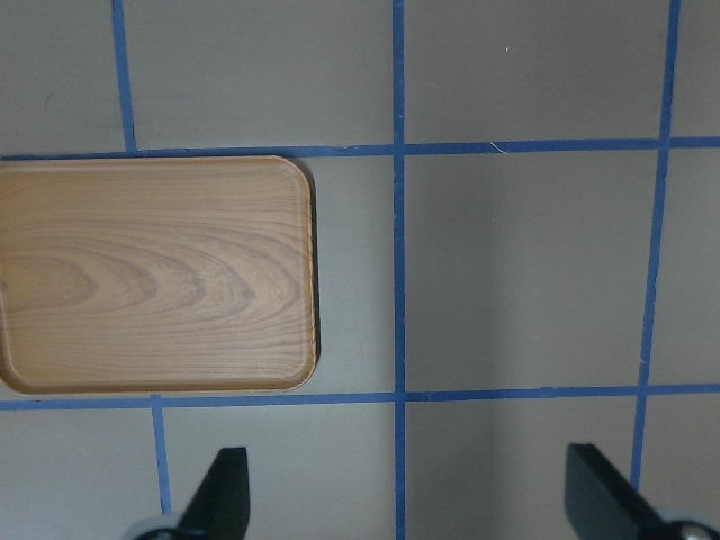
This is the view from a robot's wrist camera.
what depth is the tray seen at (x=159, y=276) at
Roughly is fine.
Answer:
~49 cm
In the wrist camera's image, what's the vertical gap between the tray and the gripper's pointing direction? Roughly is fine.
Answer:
Up by 2 cm
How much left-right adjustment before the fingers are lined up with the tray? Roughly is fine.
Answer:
Left by 21 cm
